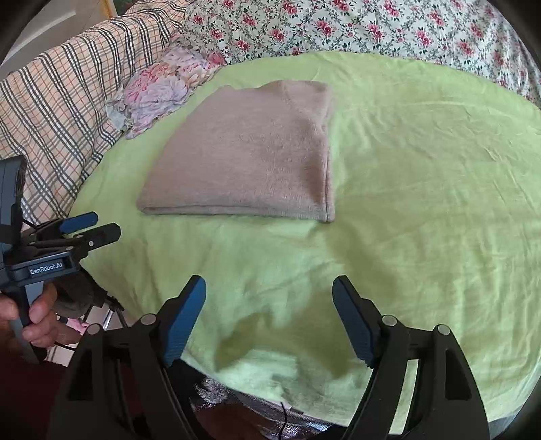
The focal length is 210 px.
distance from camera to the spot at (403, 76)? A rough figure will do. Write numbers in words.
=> three hundred twenty-one millimetres
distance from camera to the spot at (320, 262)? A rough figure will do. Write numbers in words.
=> one hundred fifty-six millimetres
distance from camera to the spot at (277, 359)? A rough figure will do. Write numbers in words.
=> one hundred twenty millimetres
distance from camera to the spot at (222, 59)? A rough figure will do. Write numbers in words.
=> five hundred eighty millimetres
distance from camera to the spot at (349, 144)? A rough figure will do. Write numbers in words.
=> two hundred forty-seven millimetres
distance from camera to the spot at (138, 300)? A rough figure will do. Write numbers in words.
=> one hundred eighty-five millimetres
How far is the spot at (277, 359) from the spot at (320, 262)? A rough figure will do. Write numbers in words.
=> eighty millimetres
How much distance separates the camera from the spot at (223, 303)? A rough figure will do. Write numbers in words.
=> one hundred sixty millimetres
